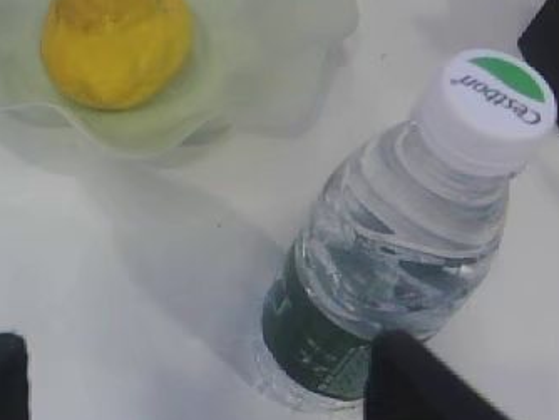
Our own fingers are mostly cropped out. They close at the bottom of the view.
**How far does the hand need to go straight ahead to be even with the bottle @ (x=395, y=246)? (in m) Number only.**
0.12

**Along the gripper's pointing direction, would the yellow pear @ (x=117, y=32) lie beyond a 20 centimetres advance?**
Yes

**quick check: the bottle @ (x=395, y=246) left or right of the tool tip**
right

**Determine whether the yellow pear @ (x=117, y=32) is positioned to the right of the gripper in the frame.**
No

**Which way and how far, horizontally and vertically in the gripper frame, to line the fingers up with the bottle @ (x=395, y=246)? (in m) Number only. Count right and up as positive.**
[0.06, -0.03]

